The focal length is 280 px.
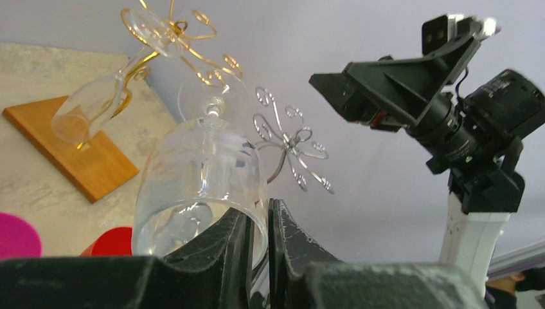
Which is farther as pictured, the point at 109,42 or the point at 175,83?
the point at 175,83

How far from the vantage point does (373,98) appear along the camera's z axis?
0.26 m

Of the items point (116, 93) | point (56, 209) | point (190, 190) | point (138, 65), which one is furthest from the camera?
point (56, 209)

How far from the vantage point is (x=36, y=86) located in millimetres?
548

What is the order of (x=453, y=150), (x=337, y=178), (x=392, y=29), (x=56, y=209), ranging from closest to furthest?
(x=453, y=150)
(x=56, y=209)
(x=392, y=29)
(x=337, y=178)

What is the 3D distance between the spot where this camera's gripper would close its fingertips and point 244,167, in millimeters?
23

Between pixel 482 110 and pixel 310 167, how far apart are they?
0.51 m

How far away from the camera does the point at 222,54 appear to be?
2.596 feet

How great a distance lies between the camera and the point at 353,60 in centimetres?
68.3

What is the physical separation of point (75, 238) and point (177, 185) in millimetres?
461

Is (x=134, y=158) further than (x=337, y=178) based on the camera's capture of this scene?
No

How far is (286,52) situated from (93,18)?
466 millimetres

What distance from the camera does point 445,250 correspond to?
1.322 feet

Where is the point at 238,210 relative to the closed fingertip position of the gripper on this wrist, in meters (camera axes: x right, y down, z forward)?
(-0.008, -0.002, -0.033)

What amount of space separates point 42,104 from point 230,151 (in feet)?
1.87

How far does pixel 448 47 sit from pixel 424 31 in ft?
0.35

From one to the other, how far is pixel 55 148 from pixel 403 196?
0.78 meters

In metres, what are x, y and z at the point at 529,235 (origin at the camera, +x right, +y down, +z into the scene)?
(0.592, 0.183, 0.640)

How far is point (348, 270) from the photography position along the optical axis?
0.03m

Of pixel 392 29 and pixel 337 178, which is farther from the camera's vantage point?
pixel 337 178

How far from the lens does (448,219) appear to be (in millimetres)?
387

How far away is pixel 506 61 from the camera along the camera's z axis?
22.51 inches

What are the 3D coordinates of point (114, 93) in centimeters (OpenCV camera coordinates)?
(-21.8, -8.5, 36.8)

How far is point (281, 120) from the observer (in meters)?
0.78

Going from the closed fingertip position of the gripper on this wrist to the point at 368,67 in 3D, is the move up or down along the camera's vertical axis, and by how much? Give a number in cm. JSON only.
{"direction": "up", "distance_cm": 10.5}

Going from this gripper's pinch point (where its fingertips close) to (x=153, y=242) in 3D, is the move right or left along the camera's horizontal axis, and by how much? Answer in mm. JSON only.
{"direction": "left", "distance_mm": 50}

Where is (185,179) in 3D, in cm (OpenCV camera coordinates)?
(-4.1, 1.0, 12.3)
